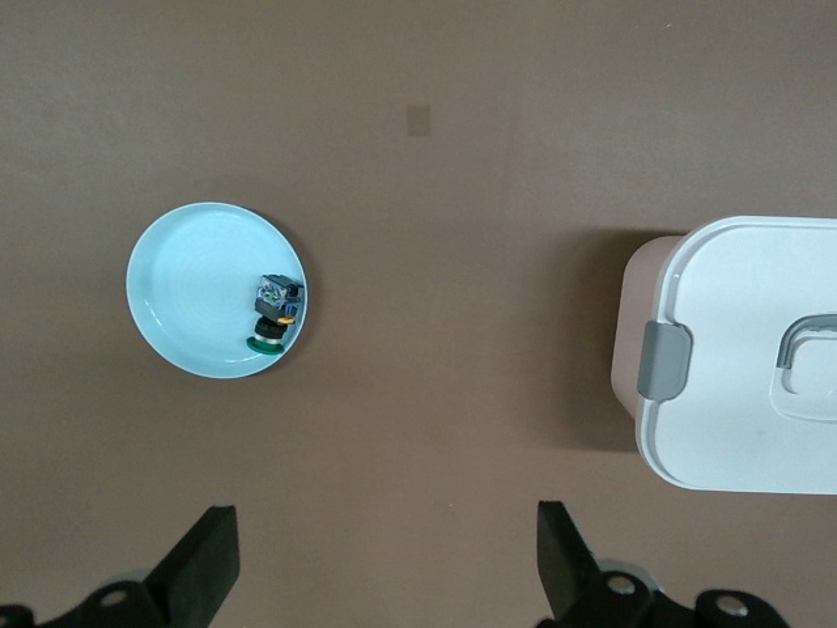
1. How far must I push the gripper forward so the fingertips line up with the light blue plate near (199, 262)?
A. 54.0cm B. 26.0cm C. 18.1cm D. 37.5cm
D. 37.5cm
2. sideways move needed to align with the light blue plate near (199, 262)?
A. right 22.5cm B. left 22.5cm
B. left 22.5cm
